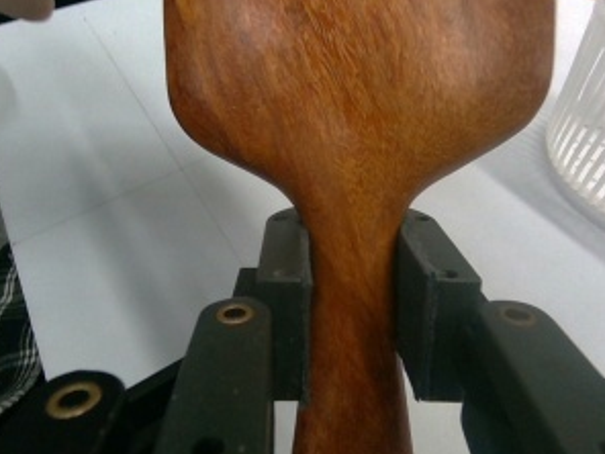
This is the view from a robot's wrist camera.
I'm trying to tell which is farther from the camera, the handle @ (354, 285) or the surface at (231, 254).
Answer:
The surface at (231, 254) sits farther back.
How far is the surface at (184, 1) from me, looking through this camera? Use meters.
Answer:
Its depth is about 0.081 meters.
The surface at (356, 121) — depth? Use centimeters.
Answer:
8.3 centimeters or so.
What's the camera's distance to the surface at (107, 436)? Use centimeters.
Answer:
5.3 centimeters from the camera.
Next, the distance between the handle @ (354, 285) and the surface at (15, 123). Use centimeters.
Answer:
Roughly 32.9 centimeters.
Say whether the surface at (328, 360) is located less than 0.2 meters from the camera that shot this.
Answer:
yes
